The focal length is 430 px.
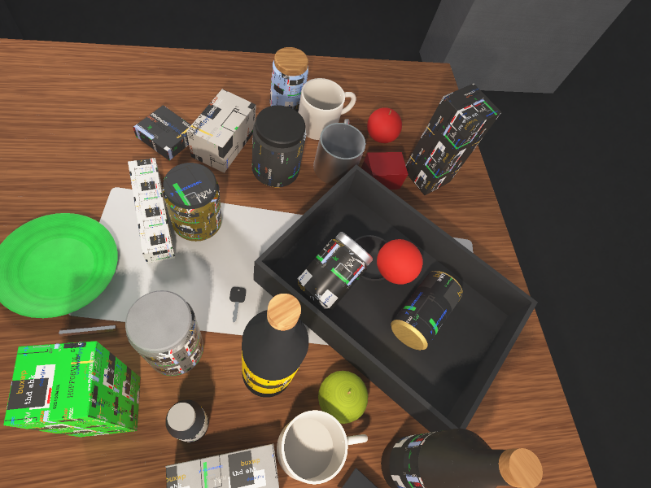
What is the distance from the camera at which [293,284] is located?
0.72m

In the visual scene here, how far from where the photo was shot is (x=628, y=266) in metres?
1.90

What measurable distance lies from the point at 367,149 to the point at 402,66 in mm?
278

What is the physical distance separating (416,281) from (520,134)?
68.46 inches

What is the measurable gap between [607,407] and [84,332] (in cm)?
175.9

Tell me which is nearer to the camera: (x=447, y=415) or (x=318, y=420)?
(x=318, y=420)

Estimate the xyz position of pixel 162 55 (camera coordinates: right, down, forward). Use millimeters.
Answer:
(-342, -395, 901)

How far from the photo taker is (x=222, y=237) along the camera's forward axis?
0.74 metres

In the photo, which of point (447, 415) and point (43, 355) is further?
point (447, 415)

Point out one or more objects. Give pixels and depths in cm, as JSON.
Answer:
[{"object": "jar", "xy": [164, 333], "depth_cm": 50.2}, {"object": "mug", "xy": [322, 99], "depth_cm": 88.0}, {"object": "box", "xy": [451, 137], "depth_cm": 72.3}]

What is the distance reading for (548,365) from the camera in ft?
2.41

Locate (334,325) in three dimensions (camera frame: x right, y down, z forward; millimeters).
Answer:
(12, 118, 622)

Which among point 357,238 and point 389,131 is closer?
point 357,238

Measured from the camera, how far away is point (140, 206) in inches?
27.40

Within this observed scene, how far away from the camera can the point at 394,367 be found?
684 mm

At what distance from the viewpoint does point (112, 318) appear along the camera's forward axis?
25.47 inches

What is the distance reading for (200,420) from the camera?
521mm

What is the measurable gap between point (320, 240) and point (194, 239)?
21.3 centimetres
